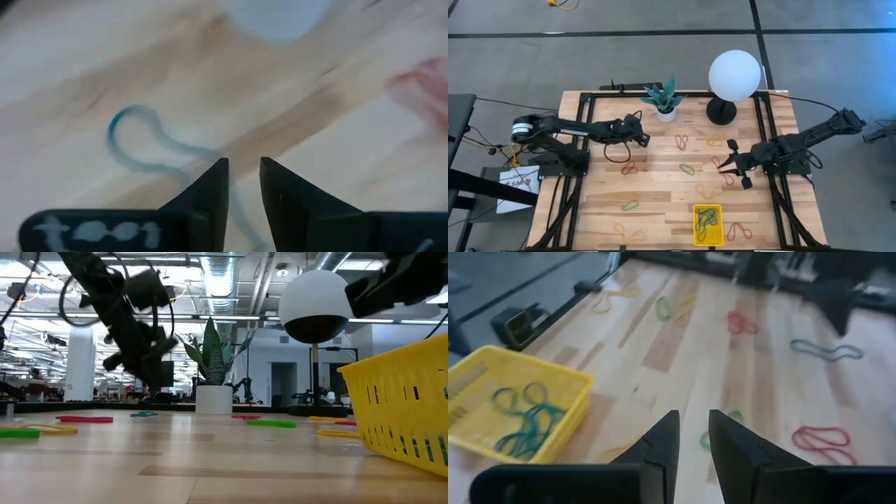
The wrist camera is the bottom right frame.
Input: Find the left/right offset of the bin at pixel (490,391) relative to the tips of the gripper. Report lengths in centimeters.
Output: Roughly 24.3 centimeters left.
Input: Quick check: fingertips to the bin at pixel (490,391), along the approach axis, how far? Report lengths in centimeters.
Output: The bin at pixel (490,391): 16.6 centimeters.
